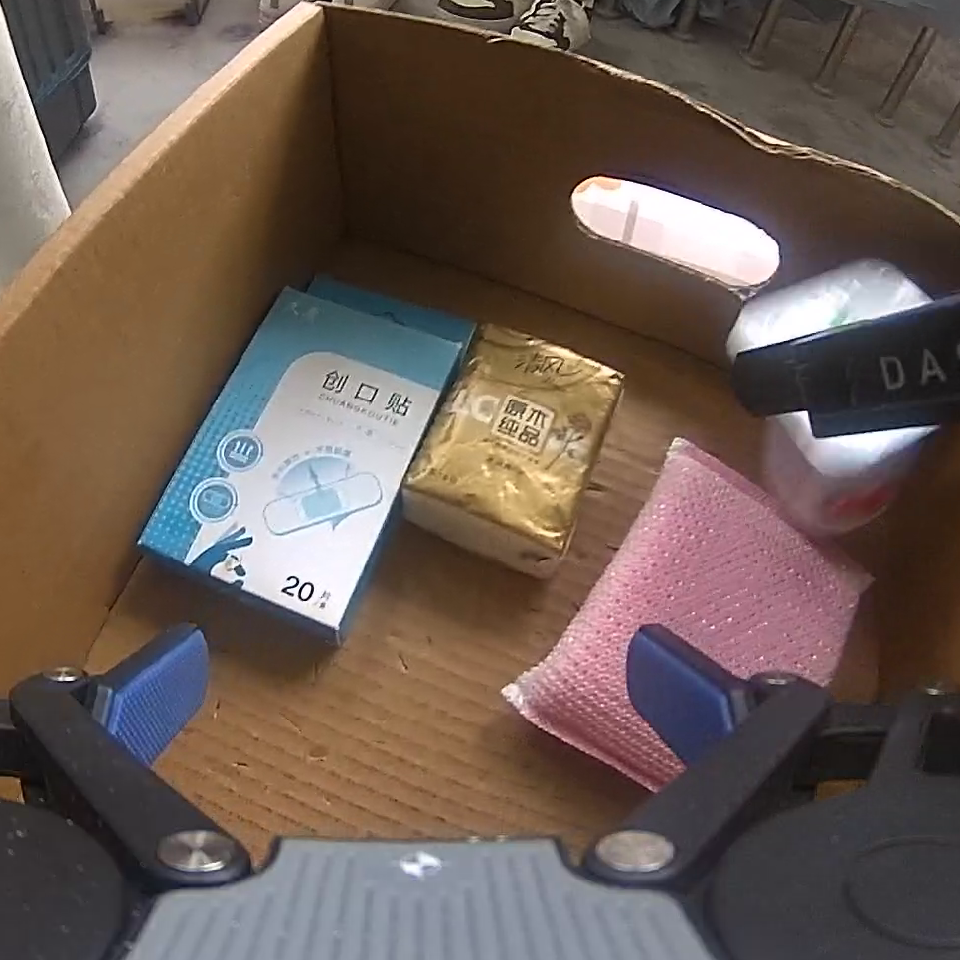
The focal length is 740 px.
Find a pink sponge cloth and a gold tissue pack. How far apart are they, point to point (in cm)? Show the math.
Pink sponge cloth: at (719, 589), depth: about 21.8 cm
Gold tissue pack: at (515, 453), depth: about 23.8 cm
Offset across the image: about 7.7 cm
Depth offset = 23.8 - 21.8 = 2.0 cm
Straight-line distance = sqrt(offset across the image^2 + depth offset^2) = sqrt(7.7^2 + 2.0^2) = 8.0 cm
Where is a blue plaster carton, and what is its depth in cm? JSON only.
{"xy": [301, 450], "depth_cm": 23.6}
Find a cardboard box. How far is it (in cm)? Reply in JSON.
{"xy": [34, 342], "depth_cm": 15.8}
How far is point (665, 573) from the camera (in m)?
0.219
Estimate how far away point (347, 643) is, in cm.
23.7
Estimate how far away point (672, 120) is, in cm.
21.9
